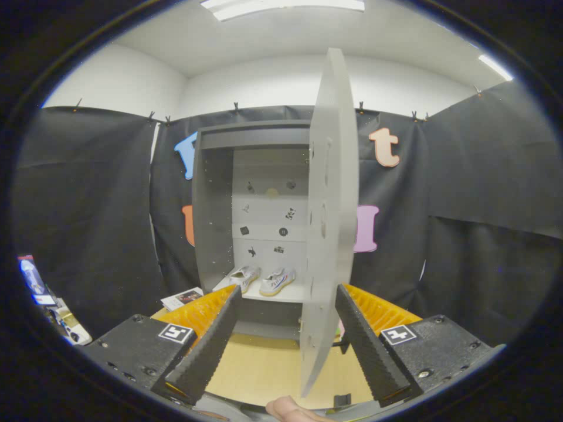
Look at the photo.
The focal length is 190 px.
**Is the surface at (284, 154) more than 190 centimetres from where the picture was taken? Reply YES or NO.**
NO

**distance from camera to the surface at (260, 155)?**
82.2 centimetres

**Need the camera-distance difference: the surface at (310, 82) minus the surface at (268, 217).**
25.4 centimetres

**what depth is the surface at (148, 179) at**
107.3 centimetres

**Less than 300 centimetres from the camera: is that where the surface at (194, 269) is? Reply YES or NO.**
YES

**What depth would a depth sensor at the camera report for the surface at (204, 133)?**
54.1 centimetres

